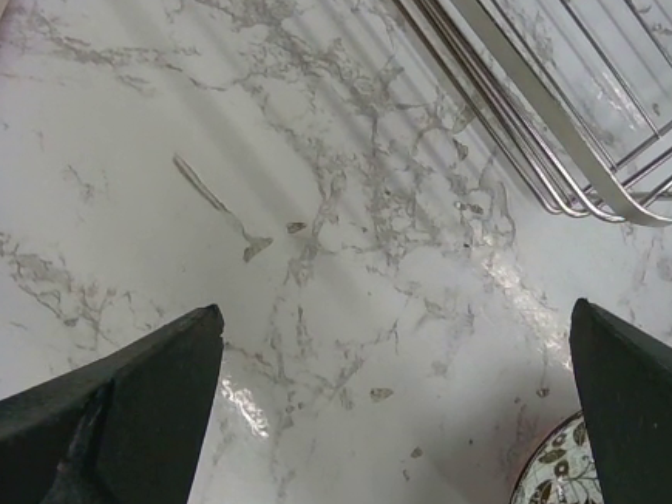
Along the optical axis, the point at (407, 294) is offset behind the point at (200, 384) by 160 mm.
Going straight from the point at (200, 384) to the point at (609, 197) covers 140 mm.
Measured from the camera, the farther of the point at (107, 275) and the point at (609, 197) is the point at (107, 275).
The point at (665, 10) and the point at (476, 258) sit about 178 mm from each other.
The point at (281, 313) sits 293 mm from the camera.
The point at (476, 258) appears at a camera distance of 300 mm.
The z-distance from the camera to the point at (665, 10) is 314 mm.
